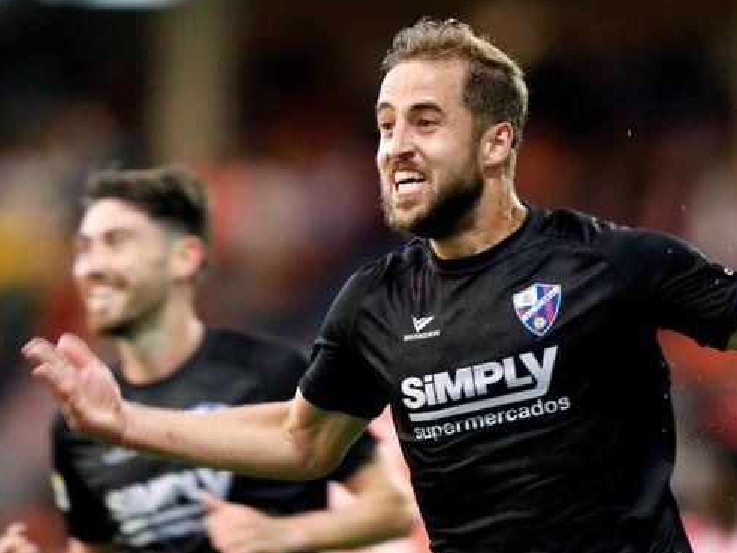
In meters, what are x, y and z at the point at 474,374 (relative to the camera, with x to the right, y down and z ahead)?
(0.26, 0.24, 9.22)

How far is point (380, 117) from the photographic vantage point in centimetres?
964

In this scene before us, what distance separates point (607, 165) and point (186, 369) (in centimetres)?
1108

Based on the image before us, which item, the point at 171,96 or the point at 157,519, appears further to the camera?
the point at 171,96

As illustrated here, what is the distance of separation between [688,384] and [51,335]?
20.4 ft

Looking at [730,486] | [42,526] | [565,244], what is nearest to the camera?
[565,244]

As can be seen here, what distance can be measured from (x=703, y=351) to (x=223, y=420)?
9.91 meters

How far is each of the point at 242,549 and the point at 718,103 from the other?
44.2 feet

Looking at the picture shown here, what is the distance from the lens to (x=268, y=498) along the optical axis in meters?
12.7

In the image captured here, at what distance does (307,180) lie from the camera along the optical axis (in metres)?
25.6

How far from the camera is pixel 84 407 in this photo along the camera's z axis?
30.3 ft

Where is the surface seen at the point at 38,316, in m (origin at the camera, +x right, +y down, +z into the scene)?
(-2.16, 0.26, 24.49)

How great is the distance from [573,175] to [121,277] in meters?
10.6

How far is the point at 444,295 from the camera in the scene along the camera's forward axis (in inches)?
374

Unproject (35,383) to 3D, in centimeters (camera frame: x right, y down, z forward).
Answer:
(-213, 68, 2395)

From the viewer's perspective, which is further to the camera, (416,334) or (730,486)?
(730,486)

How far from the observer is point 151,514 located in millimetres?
12761

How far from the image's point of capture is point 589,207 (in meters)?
23.3

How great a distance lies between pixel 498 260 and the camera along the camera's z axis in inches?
371

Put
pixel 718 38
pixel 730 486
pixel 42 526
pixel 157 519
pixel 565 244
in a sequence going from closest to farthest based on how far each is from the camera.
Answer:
pixel 565 244 < pixel 157 519 < pixel 730 486 < pixel 42 526 < pixel 718 38

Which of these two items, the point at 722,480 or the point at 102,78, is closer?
the point at 722,480

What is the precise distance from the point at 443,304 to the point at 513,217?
1.16 feet

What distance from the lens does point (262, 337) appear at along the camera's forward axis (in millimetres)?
13143
